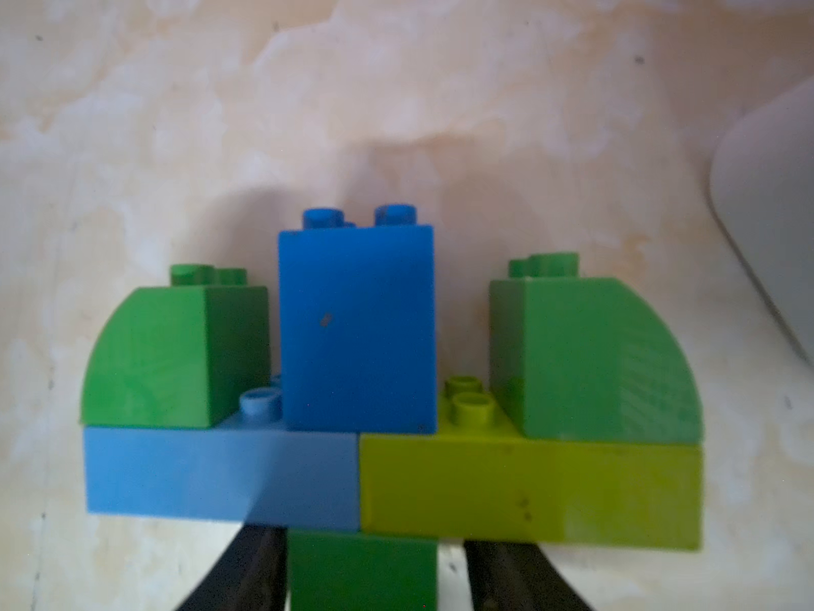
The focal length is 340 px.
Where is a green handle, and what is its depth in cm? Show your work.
Location: (361, 576)
Endpoints: (287, 570), (437, 570)
Size in pixels = 437 - 287 = 150 px
Real size ≈ 3.1 cm
Distance = focal length × real size / size in pixels = 340 × 3.1 / 150 = 7.0 cm
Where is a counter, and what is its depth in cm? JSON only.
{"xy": [39, 132], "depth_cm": 11.3}
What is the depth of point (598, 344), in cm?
6.4
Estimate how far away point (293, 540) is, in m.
0.07
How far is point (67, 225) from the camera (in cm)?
11.2
